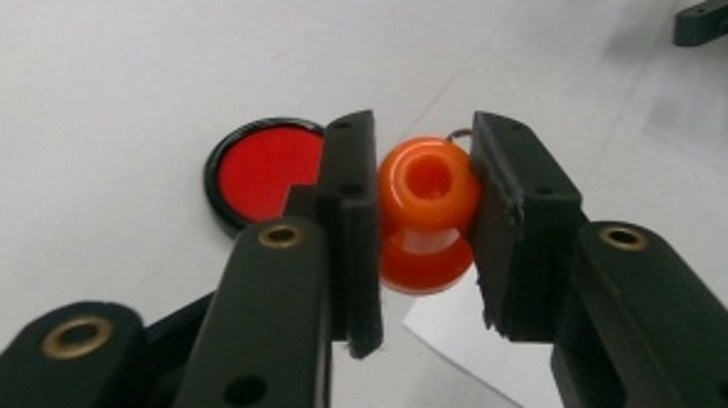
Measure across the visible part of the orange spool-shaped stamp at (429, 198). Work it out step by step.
Physical size ≈ 3.0 cm
Opposite edges: (429, 138), (429, 291)
Size in pixels = 291 − 138 = 153 px
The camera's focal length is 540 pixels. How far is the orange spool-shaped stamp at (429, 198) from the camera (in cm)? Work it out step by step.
Depth = focal length × physical size ÷ size in pixels = 540 × 3.0 ÷ 153 = 10.6 cm
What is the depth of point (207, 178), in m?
0.23
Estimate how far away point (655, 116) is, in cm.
31.4
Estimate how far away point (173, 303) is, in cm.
20.7
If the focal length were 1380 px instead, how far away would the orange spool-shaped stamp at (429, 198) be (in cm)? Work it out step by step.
Depth = focal length × physical size ÷ size in pixels = 1380 × 3.0 ÷ 153 = 27.1 cm
